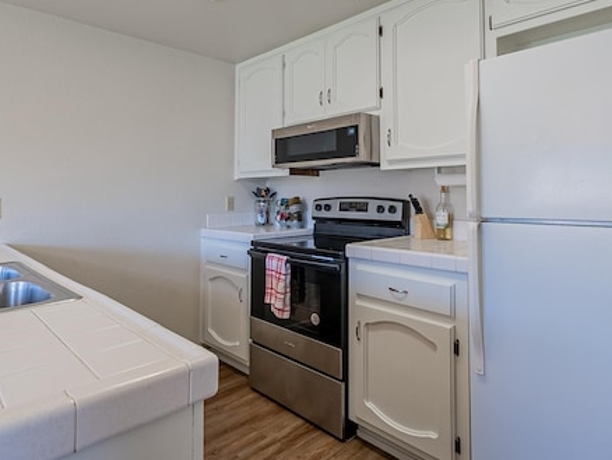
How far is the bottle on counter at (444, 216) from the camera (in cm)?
201.6
